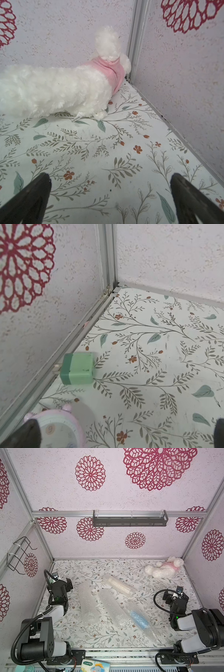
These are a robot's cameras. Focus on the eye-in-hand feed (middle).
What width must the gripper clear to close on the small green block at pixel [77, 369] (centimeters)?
Approximately 5.0cm.
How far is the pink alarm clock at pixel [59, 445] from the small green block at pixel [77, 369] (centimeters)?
It's about 9.2cm.
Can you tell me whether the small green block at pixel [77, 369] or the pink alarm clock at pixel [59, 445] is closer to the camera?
the pink alarm clock
